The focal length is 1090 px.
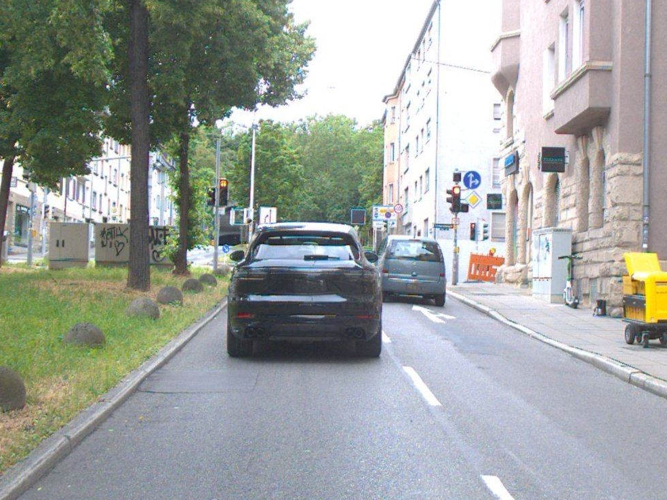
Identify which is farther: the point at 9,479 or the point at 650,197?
the point at 650,197

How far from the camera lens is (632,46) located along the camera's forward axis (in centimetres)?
2358

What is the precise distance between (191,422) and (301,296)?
163 inches

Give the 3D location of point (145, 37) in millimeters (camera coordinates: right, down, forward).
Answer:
(-3780, -4073, 21975)

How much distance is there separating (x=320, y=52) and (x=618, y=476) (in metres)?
23.3

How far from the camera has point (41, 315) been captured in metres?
15.2

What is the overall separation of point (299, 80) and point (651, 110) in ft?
32.3

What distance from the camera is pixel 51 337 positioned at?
1313cm

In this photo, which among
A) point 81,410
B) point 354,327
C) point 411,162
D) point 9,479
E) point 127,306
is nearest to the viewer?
point 9,479

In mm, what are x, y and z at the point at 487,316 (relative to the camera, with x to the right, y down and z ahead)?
(3350, 1373, 23844)

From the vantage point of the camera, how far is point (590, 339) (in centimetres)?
1867

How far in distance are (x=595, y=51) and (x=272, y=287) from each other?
45.2ft

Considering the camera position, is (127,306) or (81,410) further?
(127,306)

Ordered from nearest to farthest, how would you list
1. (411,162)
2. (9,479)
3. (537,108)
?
(9,479) < (537,108) < (411,162)

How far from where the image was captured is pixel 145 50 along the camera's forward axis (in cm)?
2194

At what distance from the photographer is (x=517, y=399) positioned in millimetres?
11027

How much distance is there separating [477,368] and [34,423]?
6.53 meters

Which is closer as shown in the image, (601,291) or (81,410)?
(81,410)

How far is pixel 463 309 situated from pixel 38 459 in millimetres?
19350

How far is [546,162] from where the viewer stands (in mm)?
28268

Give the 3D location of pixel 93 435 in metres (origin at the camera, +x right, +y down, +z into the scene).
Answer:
(-1.84, 1.35, 8.45)

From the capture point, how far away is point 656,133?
926 inches

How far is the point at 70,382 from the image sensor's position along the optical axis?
10.3 metres
